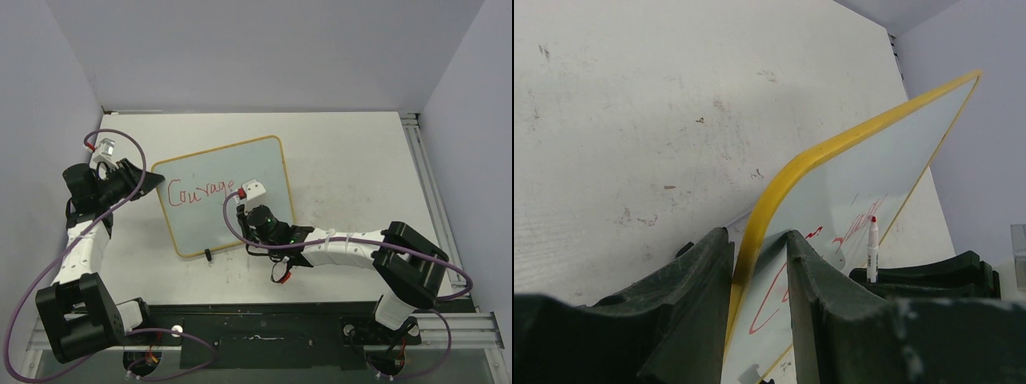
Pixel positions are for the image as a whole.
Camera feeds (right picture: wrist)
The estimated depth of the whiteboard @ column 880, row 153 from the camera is 0.19 m.
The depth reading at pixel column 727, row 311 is 0.13 m.
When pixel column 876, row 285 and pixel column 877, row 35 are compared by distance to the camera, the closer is pixel column 876, row 285.
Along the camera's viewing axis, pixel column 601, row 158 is 0.30 m out.
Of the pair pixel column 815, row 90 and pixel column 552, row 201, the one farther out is pixel column 815, row 90.
